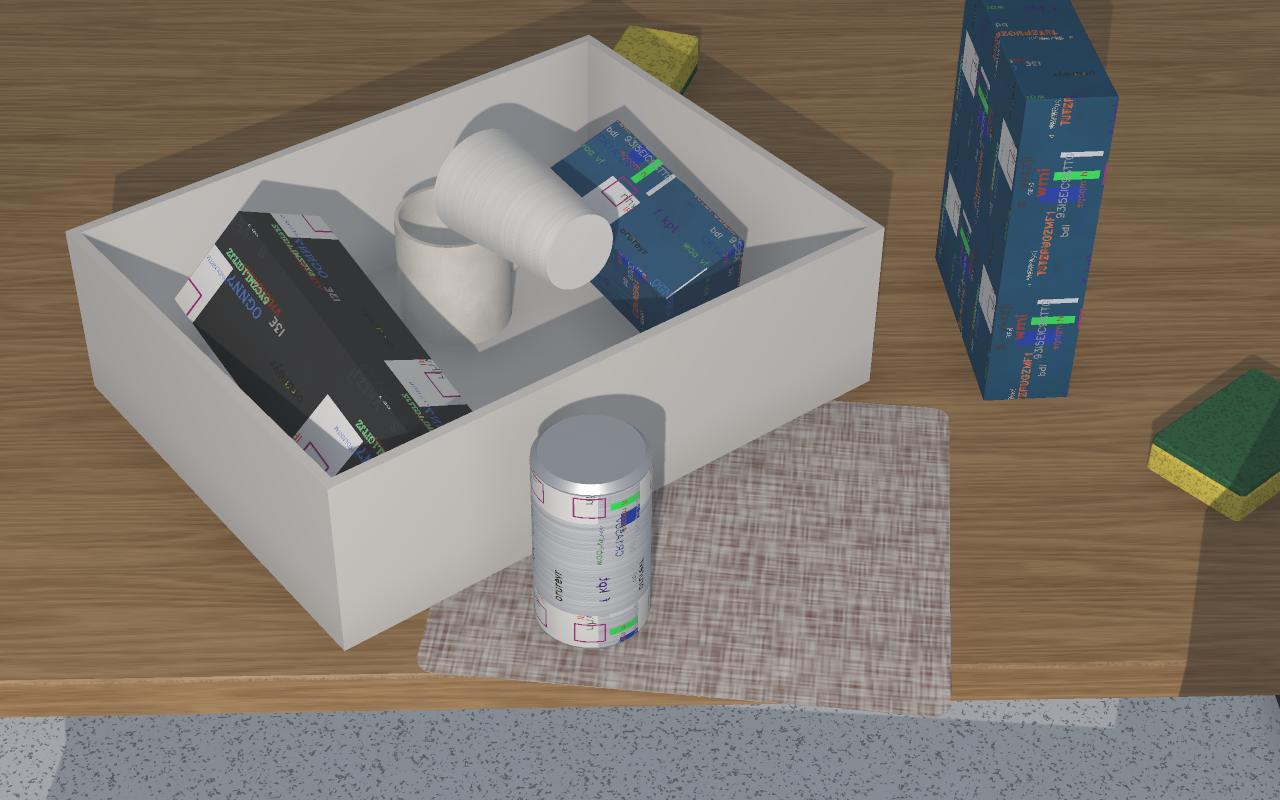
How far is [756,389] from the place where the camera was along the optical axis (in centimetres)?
132.4

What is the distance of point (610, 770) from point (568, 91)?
2.801ft

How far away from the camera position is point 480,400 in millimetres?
1372

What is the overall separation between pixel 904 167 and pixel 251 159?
0.484 metres

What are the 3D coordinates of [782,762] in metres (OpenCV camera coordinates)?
(0.142, 0.361, 2.144)

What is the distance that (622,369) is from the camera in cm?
123.1

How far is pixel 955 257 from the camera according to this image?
1442mm

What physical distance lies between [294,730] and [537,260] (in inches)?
39.92

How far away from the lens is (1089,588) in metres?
1.248

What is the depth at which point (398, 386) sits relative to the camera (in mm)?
1220

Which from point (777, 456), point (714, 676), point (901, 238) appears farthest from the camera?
point (901, 238)

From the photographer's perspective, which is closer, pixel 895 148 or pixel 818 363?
pixel 818 363

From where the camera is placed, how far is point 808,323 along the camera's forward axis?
1.323 meters

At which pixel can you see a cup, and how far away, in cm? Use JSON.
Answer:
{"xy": [521, 210], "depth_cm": 129.7}

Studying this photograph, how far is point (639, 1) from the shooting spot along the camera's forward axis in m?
1.791

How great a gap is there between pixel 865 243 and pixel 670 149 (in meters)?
0.203

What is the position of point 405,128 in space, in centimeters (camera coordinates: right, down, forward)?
(-15.6, -18.1, 143.2)

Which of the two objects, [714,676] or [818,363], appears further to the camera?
[818,363]
